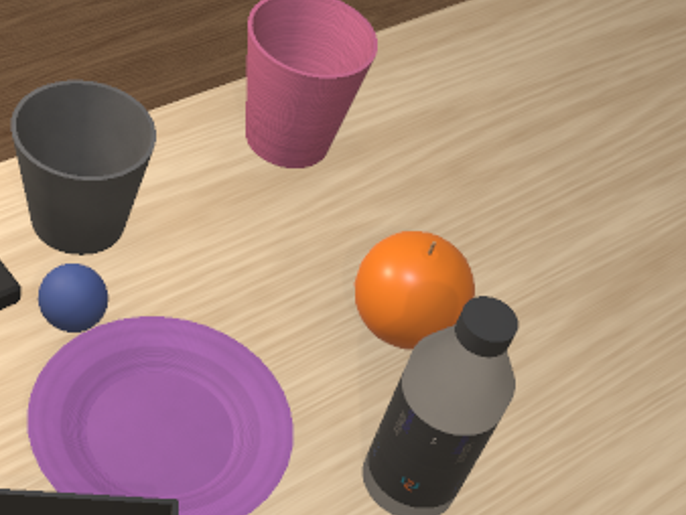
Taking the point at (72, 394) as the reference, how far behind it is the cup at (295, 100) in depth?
Roughly 0.126 m
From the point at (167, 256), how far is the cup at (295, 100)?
Roughly 0.137 m
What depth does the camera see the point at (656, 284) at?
Roughly 0.900 m
